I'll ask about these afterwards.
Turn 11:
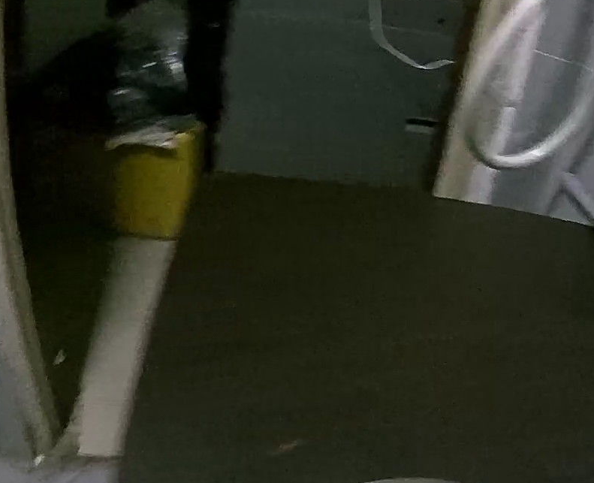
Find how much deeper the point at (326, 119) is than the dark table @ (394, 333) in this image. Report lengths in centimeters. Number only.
77.5
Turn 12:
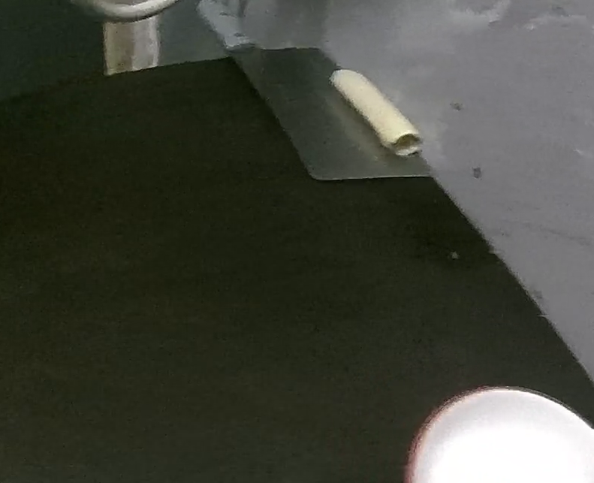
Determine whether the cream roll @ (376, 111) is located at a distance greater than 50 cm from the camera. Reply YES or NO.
NO
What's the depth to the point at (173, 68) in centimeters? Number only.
42.1
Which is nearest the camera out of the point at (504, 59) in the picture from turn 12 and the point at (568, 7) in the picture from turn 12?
point at (568, 7) in the picture from turn 12
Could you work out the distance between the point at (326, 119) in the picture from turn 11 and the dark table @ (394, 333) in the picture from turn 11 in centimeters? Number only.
83.2
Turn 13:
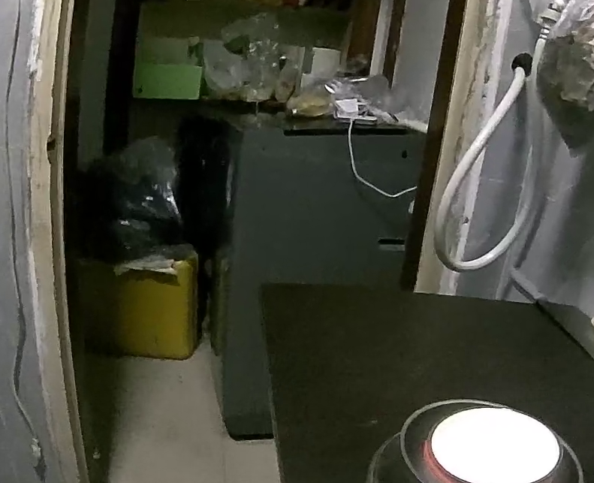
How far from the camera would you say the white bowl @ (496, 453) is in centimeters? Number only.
31.0
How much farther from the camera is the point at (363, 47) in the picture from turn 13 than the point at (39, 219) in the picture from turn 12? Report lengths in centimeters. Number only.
175.1
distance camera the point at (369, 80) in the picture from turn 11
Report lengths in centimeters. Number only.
107.5
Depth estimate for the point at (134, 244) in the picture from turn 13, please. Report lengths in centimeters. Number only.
177.0
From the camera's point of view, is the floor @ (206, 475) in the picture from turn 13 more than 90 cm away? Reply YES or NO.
YES
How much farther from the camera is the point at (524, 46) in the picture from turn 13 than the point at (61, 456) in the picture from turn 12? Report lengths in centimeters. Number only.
68.6
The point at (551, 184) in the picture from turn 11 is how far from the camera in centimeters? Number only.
75.2
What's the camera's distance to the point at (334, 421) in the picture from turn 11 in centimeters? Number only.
27.0
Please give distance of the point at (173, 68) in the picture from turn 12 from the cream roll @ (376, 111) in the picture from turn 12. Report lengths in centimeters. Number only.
16.6
